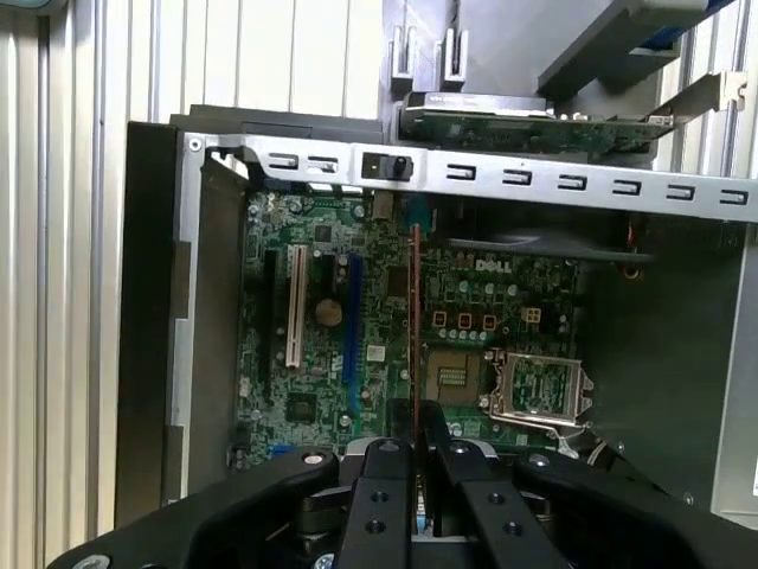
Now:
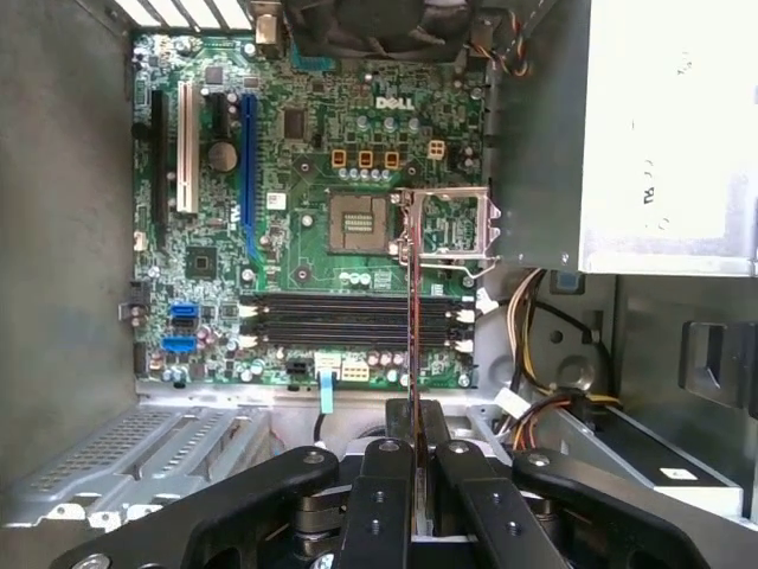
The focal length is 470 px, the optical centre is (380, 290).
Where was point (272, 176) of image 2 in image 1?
[374, 329]
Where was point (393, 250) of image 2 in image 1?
[484, 403]
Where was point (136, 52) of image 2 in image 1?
[251, 209]
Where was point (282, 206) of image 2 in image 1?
[381, 358]
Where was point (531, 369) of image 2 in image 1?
hidden
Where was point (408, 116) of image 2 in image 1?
[505, 279]
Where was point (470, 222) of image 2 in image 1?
[557, 379]
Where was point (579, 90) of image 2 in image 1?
[716, 358]
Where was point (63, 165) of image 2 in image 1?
[200, 349]
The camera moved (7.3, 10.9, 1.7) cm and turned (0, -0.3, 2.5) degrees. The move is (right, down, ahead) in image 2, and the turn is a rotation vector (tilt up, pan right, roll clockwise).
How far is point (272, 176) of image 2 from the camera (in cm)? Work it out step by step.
Match in image 1: (374, 329)
Lens distortion: small
With the camera's turn undone = (374, 329) rotated by (0, 0.3, -2.5) degrees = (378, 329)
Parallax in y = 329 - 176 = 153 px
Pixels from centre = 329 - 290 = 39 px
Depth = (focal length × move down - pixels from centre × move ahead) / parallax = (470 × 10.9 - 39 × 1.7) / 153 = (5123 - 66.3) / 153 = 5056.7 / 153 = 33.1 cm
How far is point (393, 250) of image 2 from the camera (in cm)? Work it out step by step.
Match in image 1: (484, 403)
Lens distortion: small
With the camera's turn undone = (484, 403) rotated by (0, 0.3, -2.5) degrees = (491, 398)
Parallax in y = 398 - 250 = 148 px
Pixels from centre = 398 - 290 = 108 px
Depth = (focal length × move down - pixels from centre × move ahead) / parallax = (470 × 10.9 - 108 × 1.7) / 148 = (5123 - 183.6) / 148 = 4939.4 / 148 = 33.4 cm
